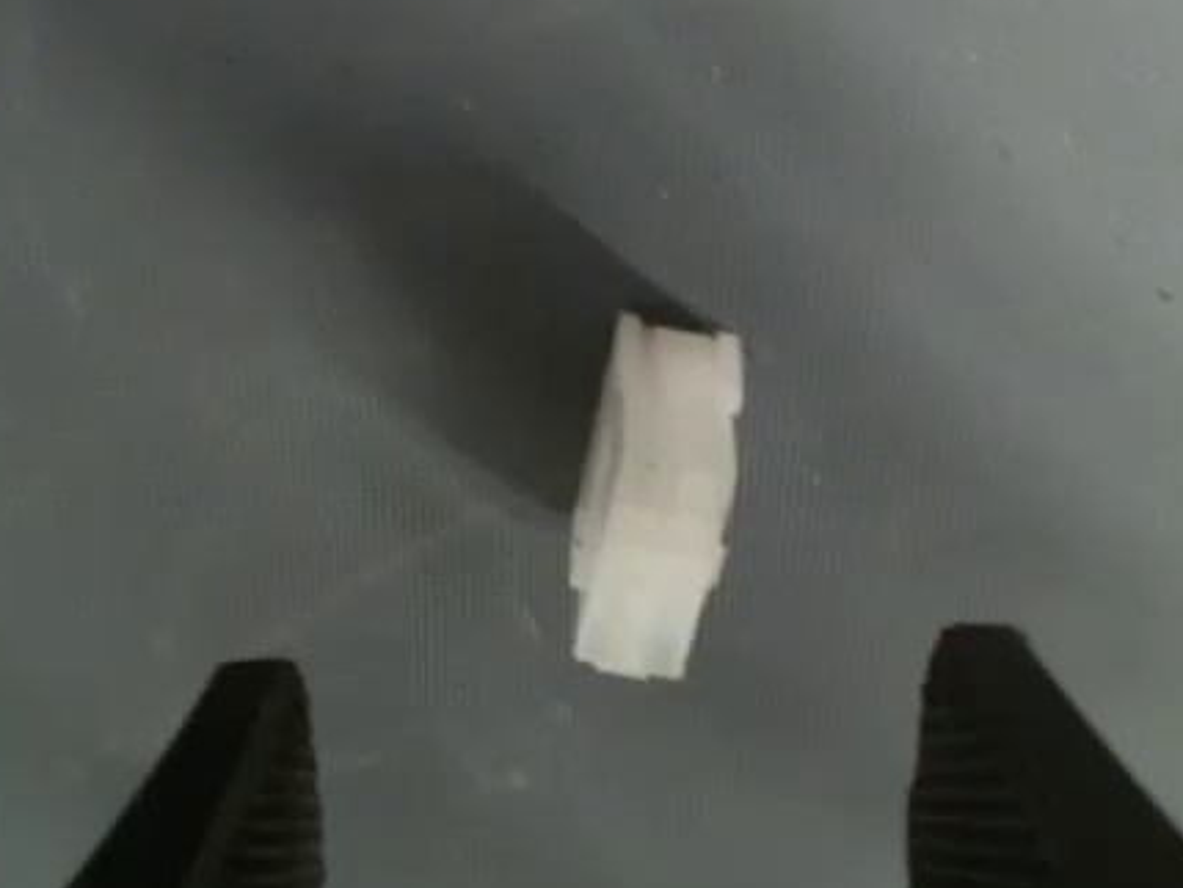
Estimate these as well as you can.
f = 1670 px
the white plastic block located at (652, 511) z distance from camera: 14.9 cm
